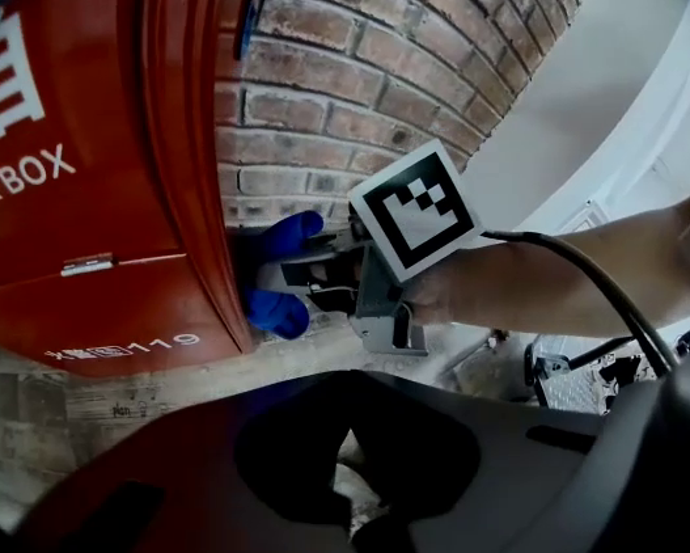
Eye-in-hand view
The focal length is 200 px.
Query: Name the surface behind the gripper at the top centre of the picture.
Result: A brick wall
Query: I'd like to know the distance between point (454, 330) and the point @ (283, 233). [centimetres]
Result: 57.2 cm
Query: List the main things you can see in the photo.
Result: There is a red box with white lettering, a brick wall, a person's arm, a gripper device with blue fingertips, a black-and-white square marker and a black cable.
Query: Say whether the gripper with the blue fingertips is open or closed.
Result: The gripper is open, with a gap between its blue fingertips.
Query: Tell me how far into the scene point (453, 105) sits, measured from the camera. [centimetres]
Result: 25.7 cm
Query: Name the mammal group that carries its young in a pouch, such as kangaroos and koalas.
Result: Kangaroos and koalas belong to the group called marsupials.
